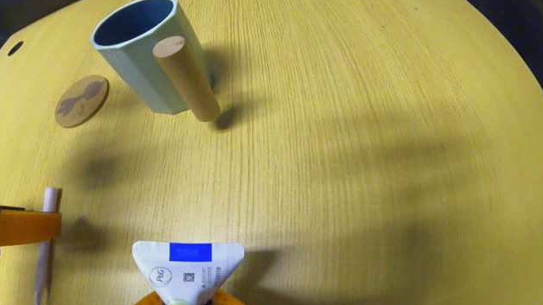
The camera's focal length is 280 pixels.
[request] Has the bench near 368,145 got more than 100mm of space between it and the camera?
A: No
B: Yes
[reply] B
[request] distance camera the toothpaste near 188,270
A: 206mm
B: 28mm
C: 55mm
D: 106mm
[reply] D
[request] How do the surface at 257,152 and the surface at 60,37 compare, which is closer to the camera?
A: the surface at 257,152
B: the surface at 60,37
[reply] A
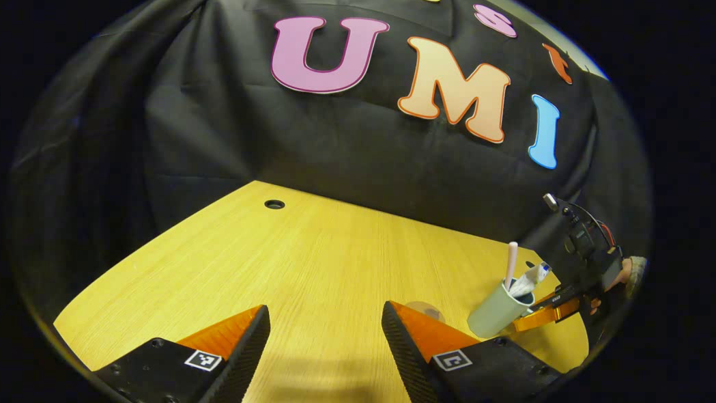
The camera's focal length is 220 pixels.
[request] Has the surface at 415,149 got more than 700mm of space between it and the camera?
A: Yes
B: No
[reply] B
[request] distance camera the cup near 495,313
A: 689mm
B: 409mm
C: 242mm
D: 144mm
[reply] C
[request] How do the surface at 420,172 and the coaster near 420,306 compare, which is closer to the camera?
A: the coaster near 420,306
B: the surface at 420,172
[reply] A
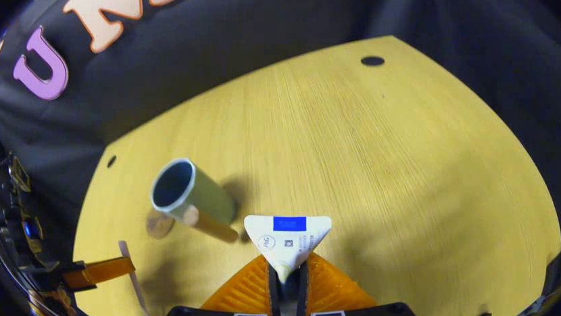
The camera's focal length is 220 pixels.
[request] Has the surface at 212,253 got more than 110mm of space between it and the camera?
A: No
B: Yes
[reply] B
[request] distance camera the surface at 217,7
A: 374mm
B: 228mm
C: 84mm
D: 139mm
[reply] A
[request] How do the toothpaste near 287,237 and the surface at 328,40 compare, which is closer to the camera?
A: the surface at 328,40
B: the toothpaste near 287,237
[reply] B
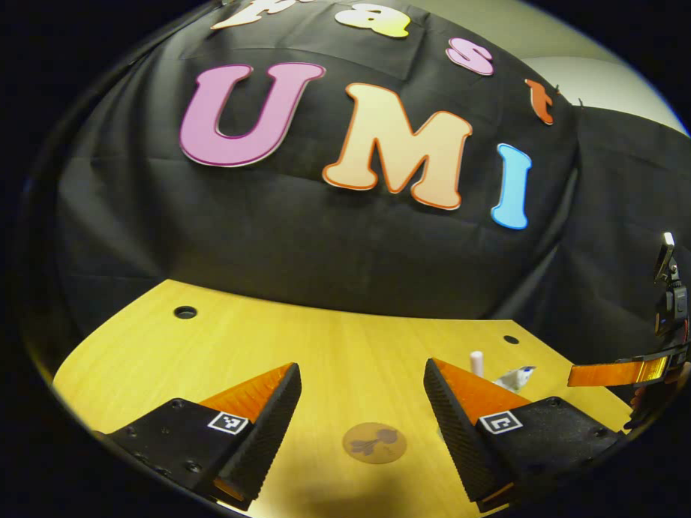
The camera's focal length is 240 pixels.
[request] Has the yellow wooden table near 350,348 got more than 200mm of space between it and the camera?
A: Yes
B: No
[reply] A
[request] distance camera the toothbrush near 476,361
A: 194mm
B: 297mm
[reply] A
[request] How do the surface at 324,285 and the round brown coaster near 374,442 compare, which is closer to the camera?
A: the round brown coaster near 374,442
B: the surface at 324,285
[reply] A
